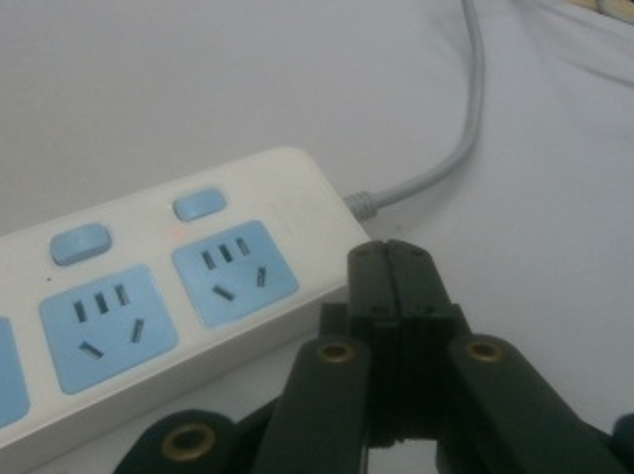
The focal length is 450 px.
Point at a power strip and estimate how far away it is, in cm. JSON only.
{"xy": [77, 319], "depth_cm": 14.0}
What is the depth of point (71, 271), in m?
0.148
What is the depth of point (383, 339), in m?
0.082
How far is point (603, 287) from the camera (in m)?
0.210
